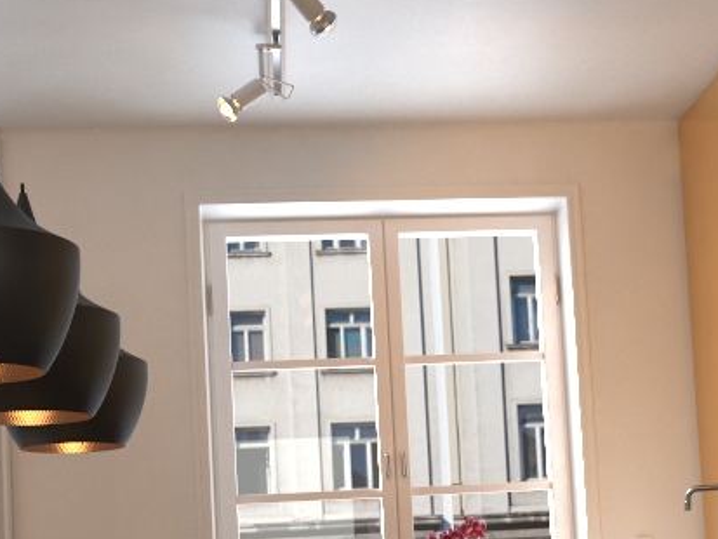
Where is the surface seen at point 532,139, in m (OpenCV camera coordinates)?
(0.69, -0.51, 6.17)

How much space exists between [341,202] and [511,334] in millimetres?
49014

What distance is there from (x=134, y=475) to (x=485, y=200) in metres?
1.73

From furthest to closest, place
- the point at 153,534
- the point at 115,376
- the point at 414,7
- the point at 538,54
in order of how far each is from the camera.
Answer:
1. the point at 153,534
2. the point at 538,54
3. the point at 414,7
4. the point at 115,376

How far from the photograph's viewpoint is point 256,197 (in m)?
6.05

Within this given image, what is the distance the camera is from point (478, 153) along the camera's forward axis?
6.15m

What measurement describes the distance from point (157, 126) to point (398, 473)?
1627mm

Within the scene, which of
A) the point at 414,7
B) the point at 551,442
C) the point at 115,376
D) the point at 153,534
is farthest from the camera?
the point at 551,442

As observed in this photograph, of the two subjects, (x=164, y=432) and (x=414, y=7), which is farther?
(x=164, y=432)

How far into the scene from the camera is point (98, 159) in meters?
6.06

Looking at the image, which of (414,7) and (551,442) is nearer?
(414,7)

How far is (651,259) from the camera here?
6.09 metres

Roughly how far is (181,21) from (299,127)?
1.16 m

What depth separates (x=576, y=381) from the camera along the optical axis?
19.6 feet

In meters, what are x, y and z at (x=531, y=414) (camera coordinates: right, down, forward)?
(6.06, 5.09, 53.89)

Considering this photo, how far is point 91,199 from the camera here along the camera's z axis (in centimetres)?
603

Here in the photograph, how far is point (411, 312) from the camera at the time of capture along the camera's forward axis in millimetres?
57664

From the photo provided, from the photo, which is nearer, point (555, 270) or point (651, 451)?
point (651, 451)

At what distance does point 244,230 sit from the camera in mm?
6271

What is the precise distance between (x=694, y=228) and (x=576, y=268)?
1.59ft

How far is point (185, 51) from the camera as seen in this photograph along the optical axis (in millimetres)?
5282

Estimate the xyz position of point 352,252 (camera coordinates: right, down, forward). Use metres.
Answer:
(-0.23, -0.58, 58.40)

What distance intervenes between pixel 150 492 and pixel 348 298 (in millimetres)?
52216
